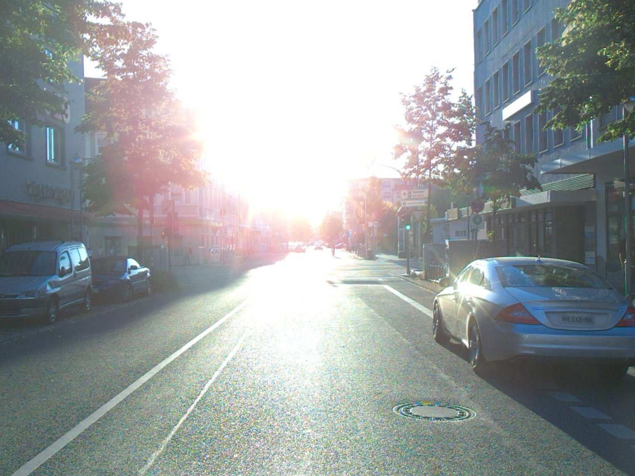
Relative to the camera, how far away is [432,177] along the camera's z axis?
31.3 m

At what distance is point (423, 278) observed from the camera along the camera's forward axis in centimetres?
3041

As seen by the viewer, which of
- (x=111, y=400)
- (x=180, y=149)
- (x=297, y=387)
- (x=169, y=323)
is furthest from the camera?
(x=180, y=149)

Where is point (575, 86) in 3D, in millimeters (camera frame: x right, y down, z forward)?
(3799, -2128, 10407)

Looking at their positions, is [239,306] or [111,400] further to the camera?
[239,306]

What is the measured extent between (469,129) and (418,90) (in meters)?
3.03

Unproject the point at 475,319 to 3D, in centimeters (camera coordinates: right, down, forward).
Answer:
(205, 101, 908)

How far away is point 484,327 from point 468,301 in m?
0.87

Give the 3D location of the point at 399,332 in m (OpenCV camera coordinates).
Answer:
(1.46, 1.61, 12.49)

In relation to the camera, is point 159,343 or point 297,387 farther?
point 159,343

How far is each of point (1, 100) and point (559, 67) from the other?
9334 mm

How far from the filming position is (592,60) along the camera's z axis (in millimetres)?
10958

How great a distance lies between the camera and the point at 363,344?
1094cm

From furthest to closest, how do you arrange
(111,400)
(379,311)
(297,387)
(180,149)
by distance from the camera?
(180,149)
(379,311)
(297,387)
(111,400)

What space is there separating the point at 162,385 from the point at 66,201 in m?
22.4

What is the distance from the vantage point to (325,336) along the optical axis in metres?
11.8

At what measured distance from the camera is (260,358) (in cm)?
942

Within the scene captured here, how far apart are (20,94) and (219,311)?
23.7 ft

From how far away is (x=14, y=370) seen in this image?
884 cm

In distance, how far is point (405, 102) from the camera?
32.2 meters

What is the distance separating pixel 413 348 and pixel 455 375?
2299 millimetres

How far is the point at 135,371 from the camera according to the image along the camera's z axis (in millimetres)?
8510

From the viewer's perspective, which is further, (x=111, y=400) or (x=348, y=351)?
(x=348, y=351)
